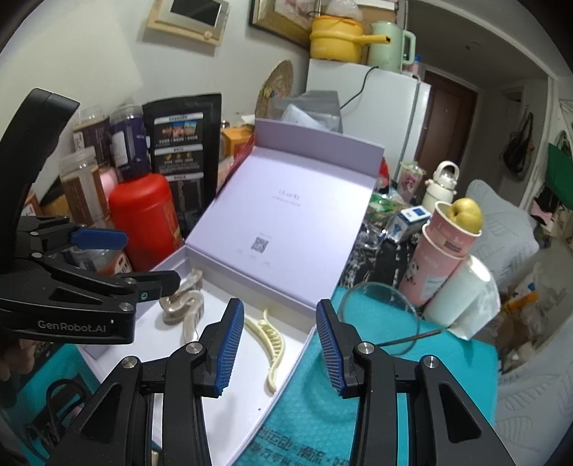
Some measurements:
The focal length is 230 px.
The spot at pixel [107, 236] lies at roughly 154 mm from the camera.
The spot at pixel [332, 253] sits 279 mm from the camera.
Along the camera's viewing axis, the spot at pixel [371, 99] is 732 mm out.
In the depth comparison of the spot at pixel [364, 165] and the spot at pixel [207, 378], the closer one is the spot at pixel [207, 378].
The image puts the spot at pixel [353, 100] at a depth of 767 mm.
